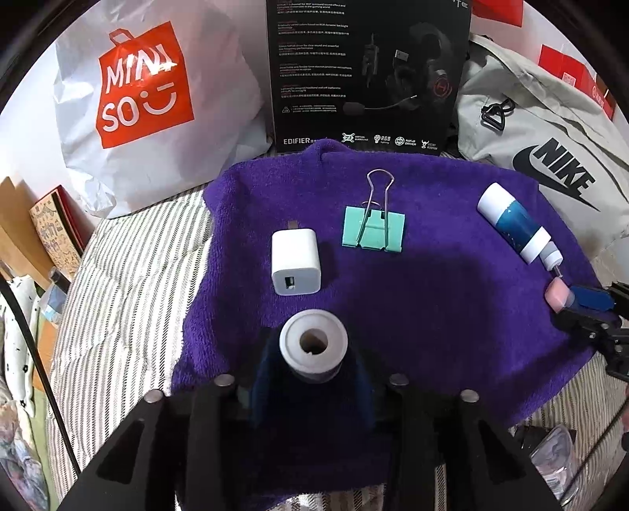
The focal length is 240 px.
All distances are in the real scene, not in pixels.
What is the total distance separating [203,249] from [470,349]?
200 mm

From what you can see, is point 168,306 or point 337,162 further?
point 337,162

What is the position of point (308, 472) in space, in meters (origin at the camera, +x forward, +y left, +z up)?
(0.088, 0.001, -0.097)

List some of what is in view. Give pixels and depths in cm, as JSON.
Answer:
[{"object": "white USB charger", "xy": [295, 261], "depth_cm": 12.5}, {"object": "green binder clip", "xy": [374, 232], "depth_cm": 15.7}, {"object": "pale grey spool", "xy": [313, 345], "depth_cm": 10.7}, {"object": "purple towel", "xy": [433, 315], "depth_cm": 13.4}, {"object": "white Miniso bag", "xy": [146, 106], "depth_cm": 11.0}, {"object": "black headset box", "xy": [366, 71], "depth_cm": 17.0}]

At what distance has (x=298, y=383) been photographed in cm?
11.5

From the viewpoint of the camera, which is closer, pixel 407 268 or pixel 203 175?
pixel 407 268

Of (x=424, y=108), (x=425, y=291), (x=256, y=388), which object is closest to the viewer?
(x=256, y=388)

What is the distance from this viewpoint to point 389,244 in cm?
15.7

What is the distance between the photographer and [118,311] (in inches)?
5.63

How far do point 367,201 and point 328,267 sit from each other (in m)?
0.073

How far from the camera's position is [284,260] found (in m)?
0.126

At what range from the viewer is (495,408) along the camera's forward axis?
0.096 m

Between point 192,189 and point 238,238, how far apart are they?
0.417 feet

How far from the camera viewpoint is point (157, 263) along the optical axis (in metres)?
0.167

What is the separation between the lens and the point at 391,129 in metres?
0.227

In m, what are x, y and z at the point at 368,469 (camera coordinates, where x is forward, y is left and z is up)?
(0.087, -0.028, -0.096)

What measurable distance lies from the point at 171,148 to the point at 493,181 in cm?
31.2

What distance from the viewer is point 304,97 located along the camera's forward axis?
0.637ft
